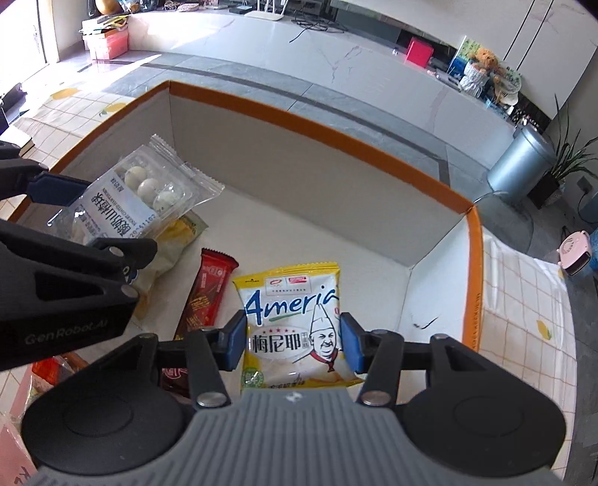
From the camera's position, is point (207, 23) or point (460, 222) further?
point (207, 23)

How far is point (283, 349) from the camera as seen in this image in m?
0.127

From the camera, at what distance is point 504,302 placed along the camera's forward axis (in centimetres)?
29.0

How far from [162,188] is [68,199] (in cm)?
6.3

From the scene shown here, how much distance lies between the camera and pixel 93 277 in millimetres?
78

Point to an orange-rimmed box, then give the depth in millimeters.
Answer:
(325, 138), 200 millimeters

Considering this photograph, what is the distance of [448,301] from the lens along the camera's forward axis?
6.98 inches

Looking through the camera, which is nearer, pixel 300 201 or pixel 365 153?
pixel 365 153

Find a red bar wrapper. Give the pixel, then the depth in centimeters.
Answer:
(207, 288), 21.8 centimeters

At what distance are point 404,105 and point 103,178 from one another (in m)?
1.465

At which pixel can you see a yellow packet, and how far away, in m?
(176,239), 0.225 m

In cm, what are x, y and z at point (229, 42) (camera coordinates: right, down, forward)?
(-36.8, -115.9, 120.5)

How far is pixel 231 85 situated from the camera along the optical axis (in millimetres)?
1161

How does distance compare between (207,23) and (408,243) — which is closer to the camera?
(408,243)

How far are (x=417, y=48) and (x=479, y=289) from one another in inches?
58.78

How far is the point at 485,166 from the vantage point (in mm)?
1279

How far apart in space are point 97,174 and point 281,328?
188 mm

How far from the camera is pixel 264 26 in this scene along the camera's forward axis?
3.565 ft

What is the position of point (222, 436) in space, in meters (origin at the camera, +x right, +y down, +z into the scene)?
(-0.015, 0.037, 0.045)

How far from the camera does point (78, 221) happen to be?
126 mm

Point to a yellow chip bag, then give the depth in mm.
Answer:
(295,322), 134 mm
